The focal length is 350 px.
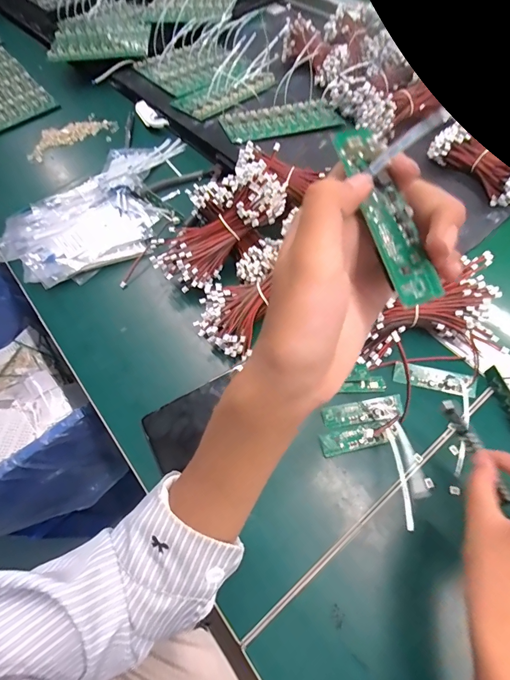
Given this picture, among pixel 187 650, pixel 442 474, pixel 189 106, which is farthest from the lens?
pixel 189 106

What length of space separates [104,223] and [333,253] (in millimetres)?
446

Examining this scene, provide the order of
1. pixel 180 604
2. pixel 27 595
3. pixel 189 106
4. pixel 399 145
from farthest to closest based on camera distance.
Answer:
pixel 189 106, pixel 180 604, pixel 27 595, pixel 399 145

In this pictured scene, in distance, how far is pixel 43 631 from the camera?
207mm

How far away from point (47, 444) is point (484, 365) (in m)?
0.589

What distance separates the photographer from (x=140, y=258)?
0.483 metres

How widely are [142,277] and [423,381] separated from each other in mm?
372

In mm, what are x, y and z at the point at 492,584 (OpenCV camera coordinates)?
(145, 149, 216)

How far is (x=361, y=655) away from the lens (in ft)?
0.927

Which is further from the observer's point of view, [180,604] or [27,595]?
[180,604]

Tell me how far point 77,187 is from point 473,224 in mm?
586

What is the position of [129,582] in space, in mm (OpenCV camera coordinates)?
(-84, 162, 237)

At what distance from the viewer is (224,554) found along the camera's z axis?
233 millimetres

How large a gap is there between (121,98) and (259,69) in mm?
257

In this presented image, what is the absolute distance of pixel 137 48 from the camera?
0.689m

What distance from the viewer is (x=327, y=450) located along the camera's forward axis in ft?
1.152

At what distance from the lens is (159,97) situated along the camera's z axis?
637 millimetres

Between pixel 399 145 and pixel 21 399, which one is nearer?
pixel 399 145

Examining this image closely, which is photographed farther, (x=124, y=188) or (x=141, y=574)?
(x=124, y=188)

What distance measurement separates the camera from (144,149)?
1.974 ft

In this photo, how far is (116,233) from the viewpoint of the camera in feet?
1.583

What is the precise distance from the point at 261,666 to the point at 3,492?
441 millimetres

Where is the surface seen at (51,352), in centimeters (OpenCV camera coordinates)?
(-44.8, 2.7, 78.1)
